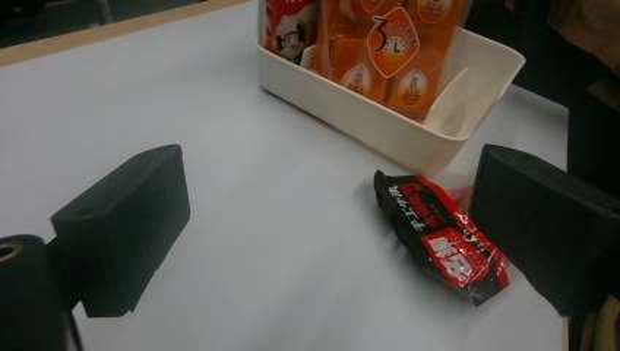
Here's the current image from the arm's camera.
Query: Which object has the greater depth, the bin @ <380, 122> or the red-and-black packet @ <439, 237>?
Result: bin
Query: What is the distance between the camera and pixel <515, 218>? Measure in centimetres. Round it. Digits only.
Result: 8
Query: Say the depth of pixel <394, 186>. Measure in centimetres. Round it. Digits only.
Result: 27
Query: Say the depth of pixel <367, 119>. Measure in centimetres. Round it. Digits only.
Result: 28
